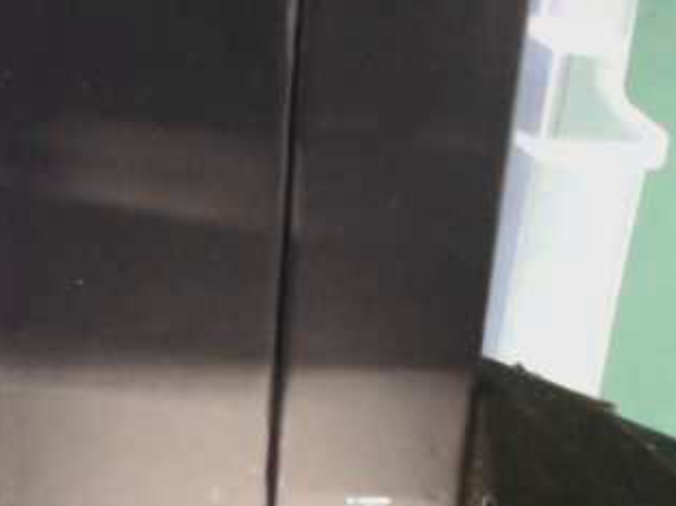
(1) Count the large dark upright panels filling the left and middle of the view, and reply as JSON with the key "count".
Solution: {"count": 2}
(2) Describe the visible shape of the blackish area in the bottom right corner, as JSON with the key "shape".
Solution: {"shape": "wedge with a sloping top edge"}
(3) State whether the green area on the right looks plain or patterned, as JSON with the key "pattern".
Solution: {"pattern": "plain"}
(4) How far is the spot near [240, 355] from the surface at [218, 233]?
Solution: 1.3 cm
